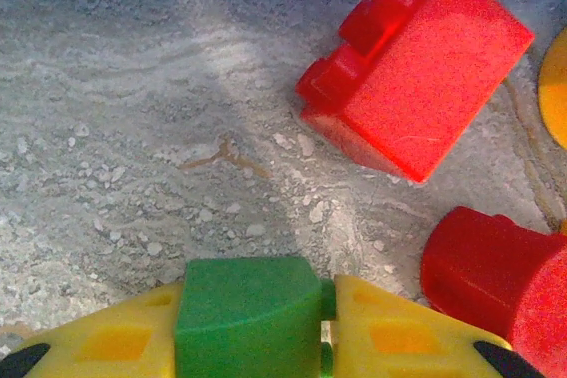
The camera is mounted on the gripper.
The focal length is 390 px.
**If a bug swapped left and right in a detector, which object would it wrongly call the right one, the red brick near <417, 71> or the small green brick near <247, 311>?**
The small green brick

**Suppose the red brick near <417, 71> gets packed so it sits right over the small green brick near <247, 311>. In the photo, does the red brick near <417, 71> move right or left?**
Left

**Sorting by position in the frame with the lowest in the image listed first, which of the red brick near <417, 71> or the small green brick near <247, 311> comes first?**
The small green brick

